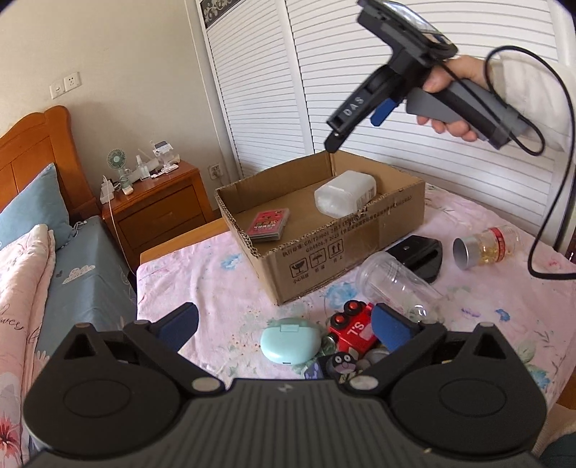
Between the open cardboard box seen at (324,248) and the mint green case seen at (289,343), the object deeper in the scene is the open cardboard box.
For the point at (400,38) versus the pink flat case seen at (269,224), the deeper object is the pink flat case seen at (269,224).
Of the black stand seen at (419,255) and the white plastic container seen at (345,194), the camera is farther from the white plastic container.
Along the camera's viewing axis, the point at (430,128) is 52.0 centimeters out.
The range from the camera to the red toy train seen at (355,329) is 22.9 centimeters.
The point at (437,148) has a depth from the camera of 53.1 centimeters.
